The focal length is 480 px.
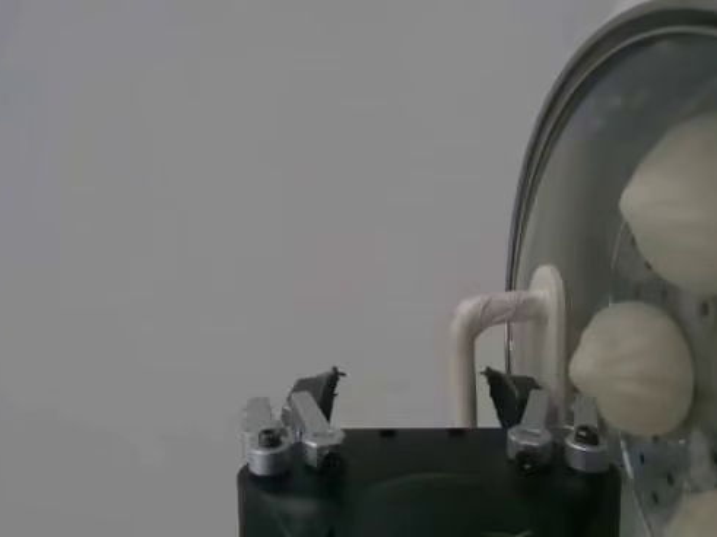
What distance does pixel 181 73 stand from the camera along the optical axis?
0.532 meters

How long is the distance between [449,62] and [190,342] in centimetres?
41.3

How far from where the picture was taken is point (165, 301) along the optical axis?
0.505 meters

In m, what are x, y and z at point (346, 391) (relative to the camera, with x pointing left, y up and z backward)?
(0.011, -0.128, -0.500)

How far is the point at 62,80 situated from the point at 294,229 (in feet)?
0.952

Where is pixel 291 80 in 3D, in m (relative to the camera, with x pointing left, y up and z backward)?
(0.073, 0.206, -0.534)

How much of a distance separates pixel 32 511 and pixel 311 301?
1.099 feet

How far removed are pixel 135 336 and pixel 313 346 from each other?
0.180m

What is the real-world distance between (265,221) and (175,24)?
0.791ft

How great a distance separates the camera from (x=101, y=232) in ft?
1.671

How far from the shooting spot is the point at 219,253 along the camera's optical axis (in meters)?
0.513

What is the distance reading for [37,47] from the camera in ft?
1.724

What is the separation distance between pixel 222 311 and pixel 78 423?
17.7cm

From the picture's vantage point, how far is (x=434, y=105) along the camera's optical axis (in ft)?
1.739

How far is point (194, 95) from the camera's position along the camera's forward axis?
530 millimetres

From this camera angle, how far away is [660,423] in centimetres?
25.3

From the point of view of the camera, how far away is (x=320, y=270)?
512mm

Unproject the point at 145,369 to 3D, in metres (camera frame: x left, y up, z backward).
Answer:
(0.215, -0.102, -0.497)
